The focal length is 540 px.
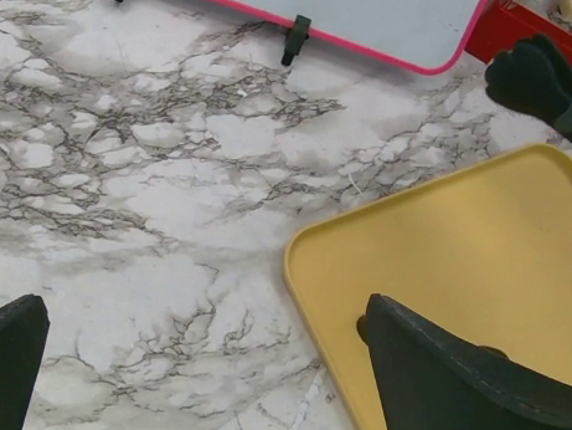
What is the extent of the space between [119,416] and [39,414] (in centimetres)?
4.8

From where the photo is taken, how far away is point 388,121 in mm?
486

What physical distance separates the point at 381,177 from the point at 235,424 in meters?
0.232

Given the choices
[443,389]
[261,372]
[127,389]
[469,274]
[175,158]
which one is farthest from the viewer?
[469,274]

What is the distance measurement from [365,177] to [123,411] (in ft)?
0.858

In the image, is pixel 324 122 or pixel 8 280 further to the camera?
pixel 324 122

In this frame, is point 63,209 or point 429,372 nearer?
point 429,372

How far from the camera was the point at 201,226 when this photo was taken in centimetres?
38.9

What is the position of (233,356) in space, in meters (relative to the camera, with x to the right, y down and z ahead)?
(-0.035, 0.095, 0.357)

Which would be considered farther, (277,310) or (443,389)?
(277,310)

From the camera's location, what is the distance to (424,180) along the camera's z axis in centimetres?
47.1

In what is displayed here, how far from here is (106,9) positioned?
44.5 cm

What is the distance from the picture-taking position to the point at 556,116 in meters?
0.349

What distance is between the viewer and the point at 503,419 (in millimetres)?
79

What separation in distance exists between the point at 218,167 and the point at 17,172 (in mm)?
147

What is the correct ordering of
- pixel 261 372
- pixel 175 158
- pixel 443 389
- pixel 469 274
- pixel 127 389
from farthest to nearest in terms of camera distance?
pixel 469 274, pixel 175 158, pixel 261 372, pixel 127 389, pixel 443 389

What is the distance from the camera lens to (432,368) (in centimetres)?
10.4

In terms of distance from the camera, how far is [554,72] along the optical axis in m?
0.347

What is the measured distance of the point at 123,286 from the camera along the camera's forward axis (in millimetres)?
353

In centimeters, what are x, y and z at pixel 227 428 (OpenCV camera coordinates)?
(-3.7, 13.6, 33.6)

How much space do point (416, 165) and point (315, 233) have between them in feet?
0.402

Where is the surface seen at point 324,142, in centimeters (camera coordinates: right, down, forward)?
(3.1, -6.0, 45.5)

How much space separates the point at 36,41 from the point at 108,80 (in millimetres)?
65
